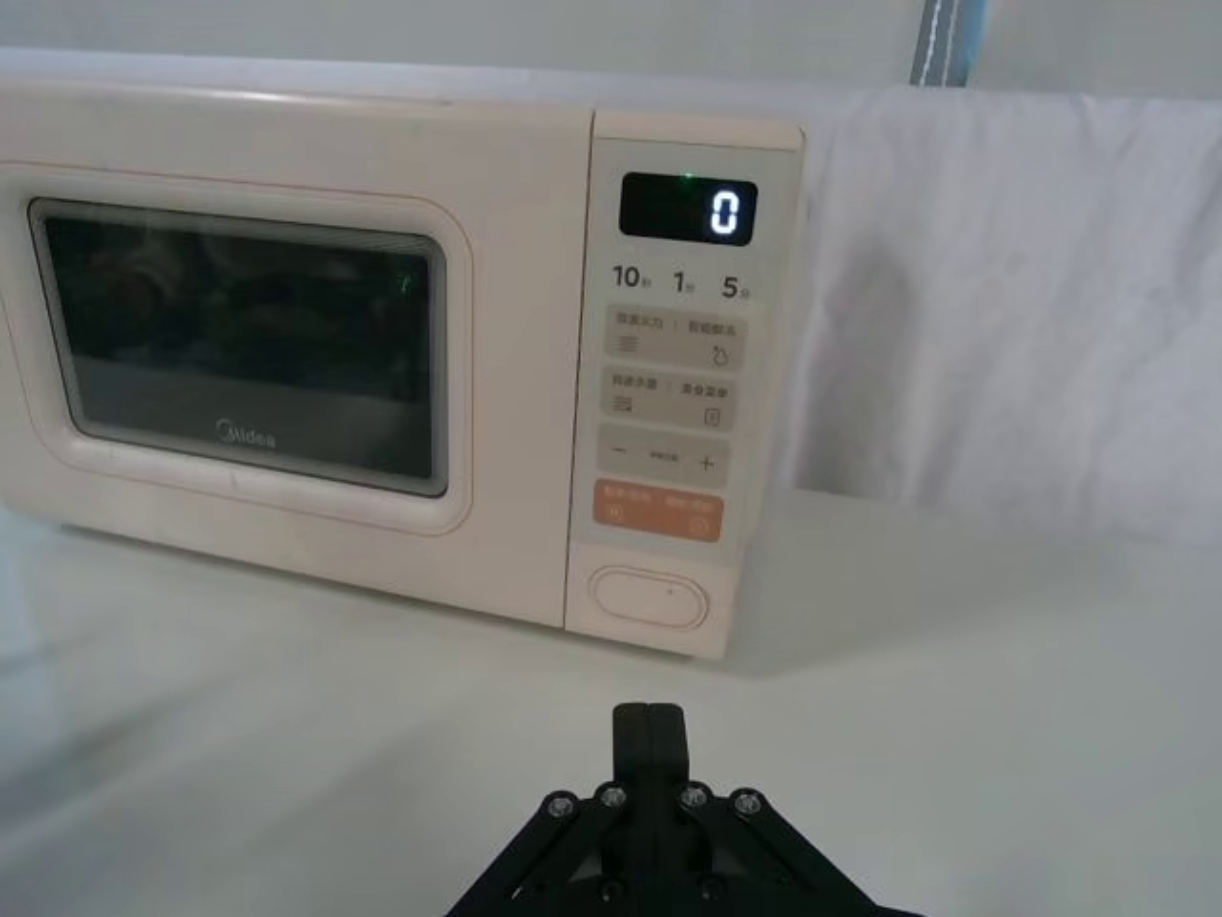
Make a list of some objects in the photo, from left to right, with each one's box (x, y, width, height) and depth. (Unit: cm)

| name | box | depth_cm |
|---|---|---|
| white microwave oven | [0, 52, 806, 605] | 33.3 |
| white cloth curtain | [783, 90, 439, 454] | 59.2 |

